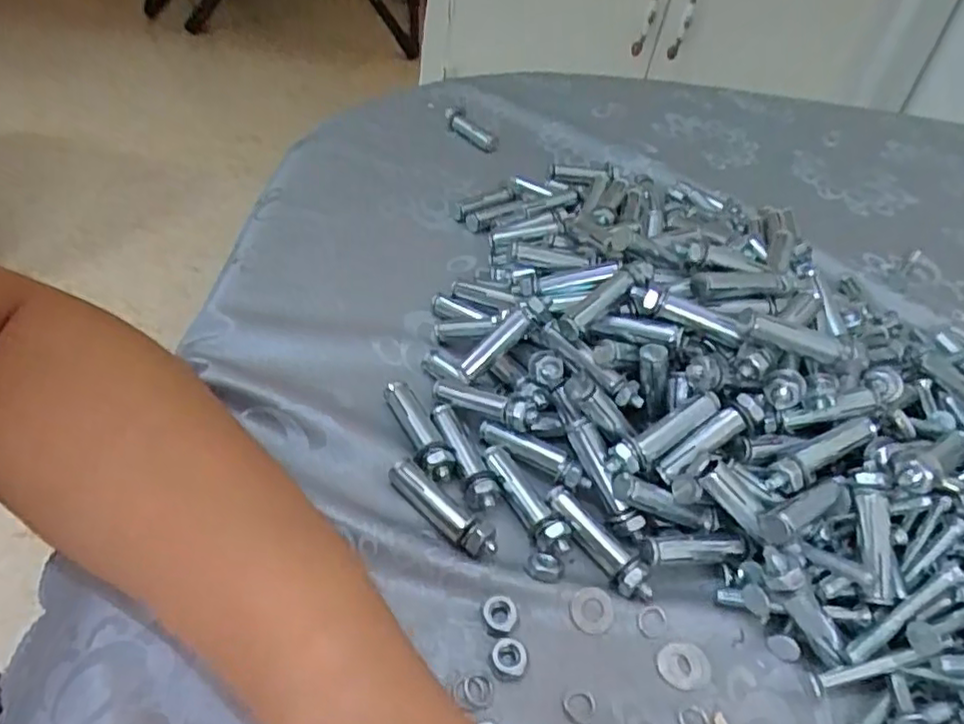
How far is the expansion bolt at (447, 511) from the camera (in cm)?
27.2
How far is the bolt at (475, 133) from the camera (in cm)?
50.5
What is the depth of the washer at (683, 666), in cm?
24.5
